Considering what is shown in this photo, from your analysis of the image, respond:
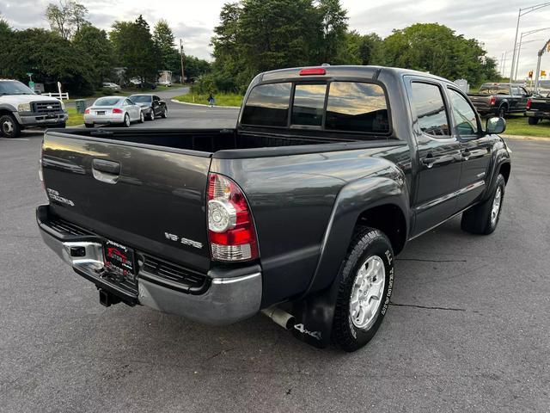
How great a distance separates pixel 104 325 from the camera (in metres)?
3.17

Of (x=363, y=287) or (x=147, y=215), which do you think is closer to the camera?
(x=147, y=215)

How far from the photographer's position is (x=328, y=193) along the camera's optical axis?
2.38 m

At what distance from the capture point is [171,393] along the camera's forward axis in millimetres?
2436

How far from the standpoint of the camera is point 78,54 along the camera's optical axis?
53.8m

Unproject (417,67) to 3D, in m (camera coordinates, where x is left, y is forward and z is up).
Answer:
(-25.76, 76.38, 25.14)

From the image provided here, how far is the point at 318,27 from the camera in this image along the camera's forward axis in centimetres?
5631

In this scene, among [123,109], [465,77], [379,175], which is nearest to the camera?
[379,175]

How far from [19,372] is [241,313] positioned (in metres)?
1.59

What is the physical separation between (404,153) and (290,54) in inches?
2037

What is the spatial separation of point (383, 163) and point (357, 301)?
951 millimetres

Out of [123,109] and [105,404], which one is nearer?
[105,404]

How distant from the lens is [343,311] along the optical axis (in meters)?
2.59

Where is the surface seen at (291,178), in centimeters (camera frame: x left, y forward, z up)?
(-9, 218, 14)

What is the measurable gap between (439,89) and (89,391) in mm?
3676

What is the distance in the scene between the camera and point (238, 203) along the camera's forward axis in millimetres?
1951

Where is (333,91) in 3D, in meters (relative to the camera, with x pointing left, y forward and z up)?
(-0.50, 3.57, 0.97)

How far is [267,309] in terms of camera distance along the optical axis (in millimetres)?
2555

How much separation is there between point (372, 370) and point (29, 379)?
2095 millimetres

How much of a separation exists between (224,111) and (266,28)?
23.4 metres

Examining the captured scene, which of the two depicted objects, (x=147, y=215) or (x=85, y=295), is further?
(x=85, y=295)

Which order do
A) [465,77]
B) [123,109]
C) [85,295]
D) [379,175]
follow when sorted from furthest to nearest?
[465,77], [123,109], [85,295], [379,175]

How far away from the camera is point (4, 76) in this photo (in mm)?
50281
